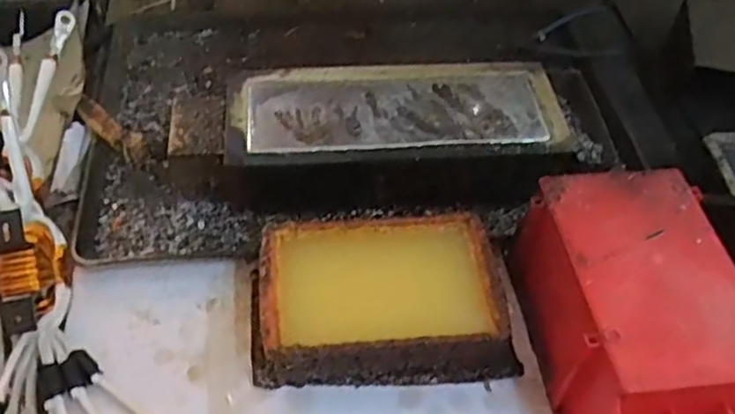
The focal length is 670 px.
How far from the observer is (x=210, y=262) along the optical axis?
64.4 centimetres

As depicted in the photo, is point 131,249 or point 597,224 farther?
point 131,249

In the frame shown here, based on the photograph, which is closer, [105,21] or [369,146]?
[369,146]

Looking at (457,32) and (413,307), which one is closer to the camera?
(413,307)

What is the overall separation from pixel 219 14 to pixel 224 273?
422mm

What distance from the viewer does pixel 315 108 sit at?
67.6 centimetres

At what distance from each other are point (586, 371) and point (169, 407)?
33.6 centimetres

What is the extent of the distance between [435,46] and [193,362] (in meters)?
0.539

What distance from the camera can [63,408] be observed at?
0.533m

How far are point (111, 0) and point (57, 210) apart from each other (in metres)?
0.372

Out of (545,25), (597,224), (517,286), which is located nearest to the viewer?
(597,224)

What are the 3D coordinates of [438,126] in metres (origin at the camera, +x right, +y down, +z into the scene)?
(0.070, -0.079, 0.662)

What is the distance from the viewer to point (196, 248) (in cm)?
65.4

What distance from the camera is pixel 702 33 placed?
2.767ft

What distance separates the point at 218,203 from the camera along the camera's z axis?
0.697 m

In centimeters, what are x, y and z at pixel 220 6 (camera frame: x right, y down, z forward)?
(-20.6, -28.1, 94.3)

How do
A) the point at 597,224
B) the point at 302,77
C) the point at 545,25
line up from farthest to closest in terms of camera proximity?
the point at 545,25
the point at 302,77
the point at 597,224

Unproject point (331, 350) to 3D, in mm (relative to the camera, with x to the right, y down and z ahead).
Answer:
(-28, 112, 528)

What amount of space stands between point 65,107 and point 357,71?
1.070 feet

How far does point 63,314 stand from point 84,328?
0.023 metres

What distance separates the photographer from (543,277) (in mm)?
582

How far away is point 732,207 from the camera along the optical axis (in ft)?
2.128

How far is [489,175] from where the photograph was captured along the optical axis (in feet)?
2.191
